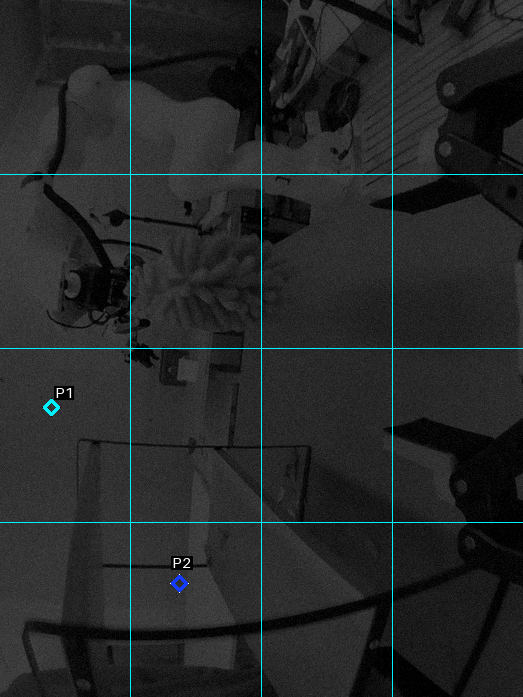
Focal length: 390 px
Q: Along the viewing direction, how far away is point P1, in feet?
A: 9.3 feet.
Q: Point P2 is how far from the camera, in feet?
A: 5.7 feet.
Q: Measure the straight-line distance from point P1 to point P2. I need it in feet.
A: 6.2 feet.
